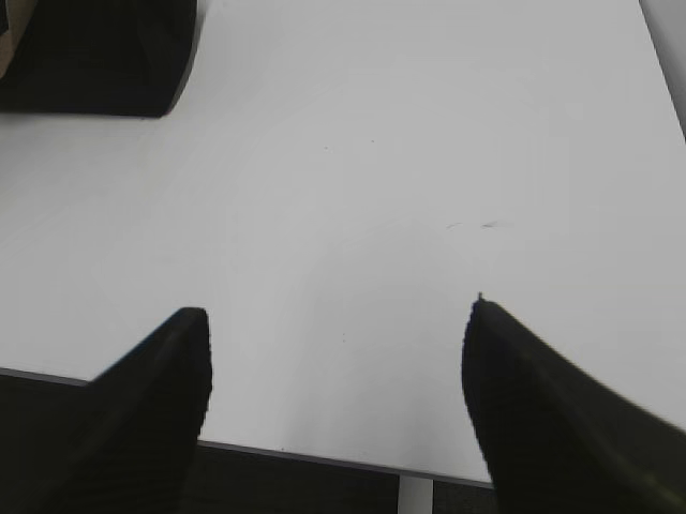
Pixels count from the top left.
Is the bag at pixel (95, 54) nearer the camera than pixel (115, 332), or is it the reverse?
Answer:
Pixel (115, 332).
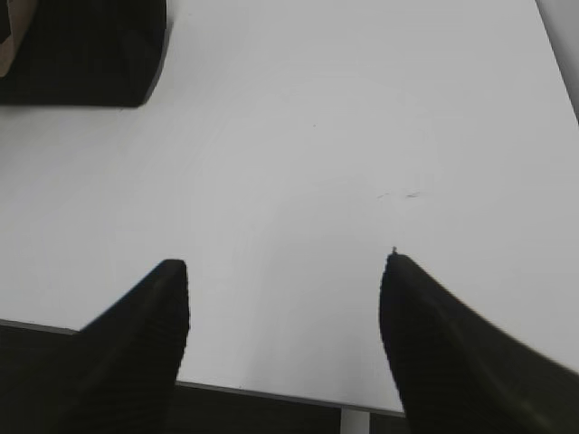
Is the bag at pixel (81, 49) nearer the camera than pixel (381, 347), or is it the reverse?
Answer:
Pixel (381, 347).
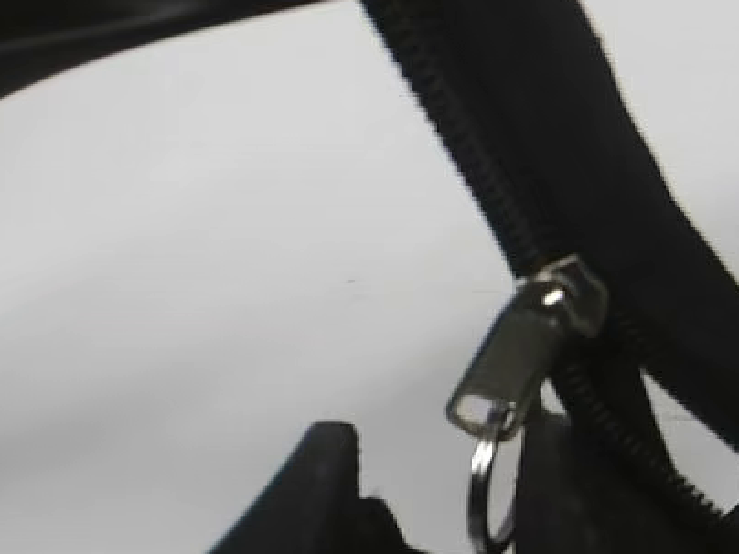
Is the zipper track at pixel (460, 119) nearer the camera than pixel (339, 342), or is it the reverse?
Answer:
The zipper track at pixel (460, 119).
